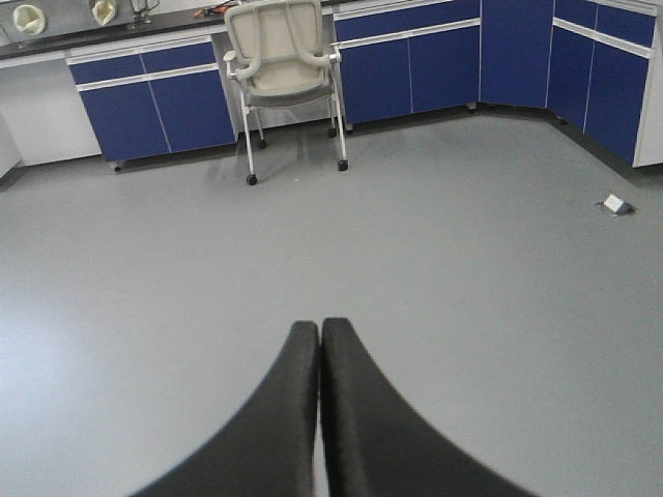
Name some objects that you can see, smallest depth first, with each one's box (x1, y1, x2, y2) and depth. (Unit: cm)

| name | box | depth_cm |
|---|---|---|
| small white object | [601, 193, 634, 215] | 192.0 |
| blue cabinet | [585, 42, 648, 163] | 202.0 |
| beige rolling chair | [224, 0, 348, 185] | 231.2 |
| blue cabinet | [548, 27, 595, 129] | 233.9 |
| blue cabinet | [481, 0, 554, 108] | 262.6 |
| small white object | [13, 4, 47, 36] | 263.2 |
| blue cabinet | [67, 36, 235, 162] | 277.9 |
| blue cabinet | [410, 27, 480, 112] | 282.8 |
| blue cabinet | [342, 39, 411, 123] | 283.4 |

